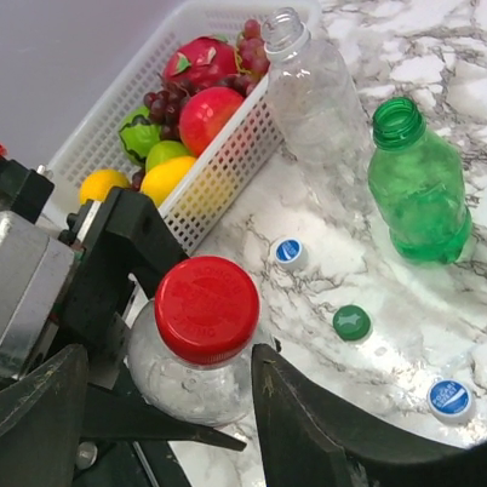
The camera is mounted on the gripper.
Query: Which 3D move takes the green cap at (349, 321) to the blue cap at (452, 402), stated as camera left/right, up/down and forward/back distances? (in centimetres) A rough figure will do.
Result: Right 5 cm; down 5 cm; back 7 cm.
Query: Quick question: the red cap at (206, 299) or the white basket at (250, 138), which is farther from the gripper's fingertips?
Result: The white basket.
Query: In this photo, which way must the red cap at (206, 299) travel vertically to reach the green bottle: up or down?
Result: Up.
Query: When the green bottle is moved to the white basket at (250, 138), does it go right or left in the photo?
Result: Left.
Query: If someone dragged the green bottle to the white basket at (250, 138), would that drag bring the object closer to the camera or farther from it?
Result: Farther.
